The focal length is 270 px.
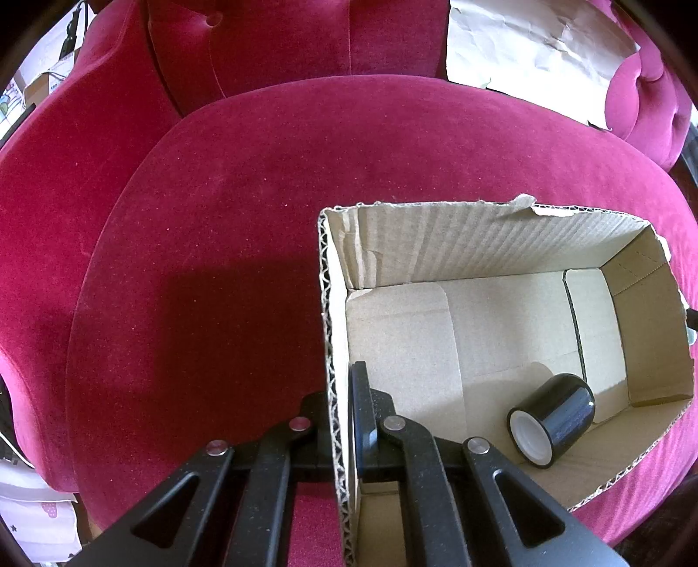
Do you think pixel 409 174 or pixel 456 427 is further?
pixel 409 174

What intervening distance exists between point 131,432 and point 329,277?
0.173 metres

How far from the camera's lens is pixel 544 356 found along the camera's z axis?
12.4cm

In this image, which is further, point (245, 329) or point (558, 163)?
point (558, 163)

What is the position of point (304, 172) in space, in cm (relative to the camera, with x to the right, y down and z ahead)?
(-3.1, -9.5, 18.2)

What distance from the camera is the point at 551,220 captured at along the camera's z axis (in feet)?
0.289

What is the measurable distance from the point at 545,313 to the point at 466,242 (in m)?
0.081

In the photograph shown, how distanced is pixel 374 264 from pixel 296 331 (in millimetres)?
54

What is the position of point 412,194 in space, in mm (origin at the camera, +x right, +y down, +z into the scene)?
(45, -72, 168)

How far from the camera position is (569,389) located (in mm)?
87

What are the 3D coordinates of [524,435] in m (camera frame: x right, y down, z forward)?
(0.090, 0.068, 0.102)

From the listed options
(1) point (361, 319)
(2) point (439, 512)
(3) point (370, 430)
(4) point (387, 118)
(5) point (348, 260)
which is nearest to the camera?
(2) point (439, 512)

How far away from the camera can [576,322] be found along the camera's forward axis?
127mm

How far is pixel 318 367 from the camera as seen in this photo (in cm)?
13.3

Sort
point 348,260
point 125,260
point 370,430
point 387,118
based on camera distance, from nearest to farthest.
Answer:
point 370,430
point 348,260
point 125,260
point 387,118

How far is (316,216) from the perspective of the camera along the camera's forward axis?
0.543 ft

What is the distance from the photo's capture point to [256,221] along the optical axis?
16.8 centimetres

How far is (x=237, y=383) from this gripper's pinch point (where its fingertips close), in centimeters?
5.8

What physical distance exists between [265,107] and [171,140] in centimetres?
12.4

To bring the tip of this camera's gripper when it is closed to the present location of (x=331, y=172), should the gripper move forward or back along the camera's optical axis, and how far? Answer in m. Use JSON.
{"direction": "forward", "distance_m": 0.049}

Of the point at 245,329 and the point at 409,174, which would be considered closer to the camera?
the point at 245,329

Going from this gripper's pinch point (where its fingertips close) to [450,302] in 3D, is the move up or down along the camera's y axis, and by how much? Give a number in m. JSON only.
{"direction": "up", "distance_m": 0.034}

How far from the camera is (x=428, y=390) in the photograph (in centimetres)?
12.5

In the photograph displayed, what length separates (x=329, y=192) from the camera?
17.3cm

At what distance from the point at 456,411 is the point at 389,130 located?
216 millimetres

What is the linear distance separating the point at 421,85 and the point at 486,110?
81 mm

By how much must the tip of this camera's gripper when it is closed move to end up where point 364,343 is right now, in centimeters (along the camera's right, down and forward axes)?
(1.0, -1.4, 0.4)
